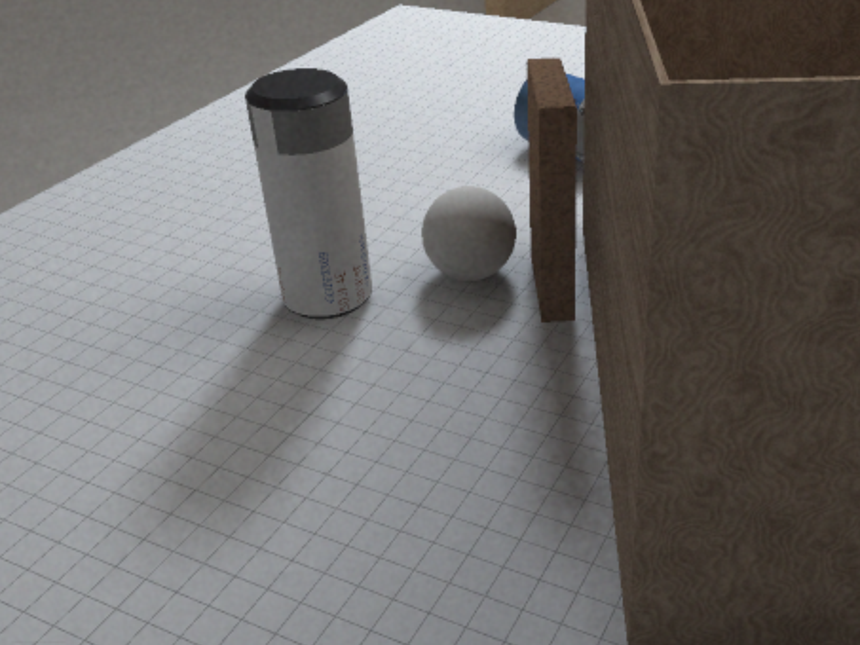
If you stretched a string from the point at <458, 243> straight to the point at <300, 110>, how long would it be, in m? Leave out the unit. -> 0.120
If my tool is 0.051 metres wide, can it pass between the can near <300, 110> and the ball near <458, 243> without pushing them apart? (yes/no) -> no
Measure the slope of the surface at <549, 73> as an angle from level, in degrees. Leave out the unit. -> 0
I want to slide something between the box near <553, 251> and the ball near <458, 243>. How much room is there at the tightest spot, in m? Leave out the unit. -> 0.010
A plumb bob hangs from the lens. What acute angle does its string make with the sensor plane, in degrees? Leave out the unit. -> 34
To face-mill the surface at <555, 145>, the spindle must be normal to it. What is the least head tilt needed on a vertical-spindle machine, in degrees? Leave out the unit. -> 90
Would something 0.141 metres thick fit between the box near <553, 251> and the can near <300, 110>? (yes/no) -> no
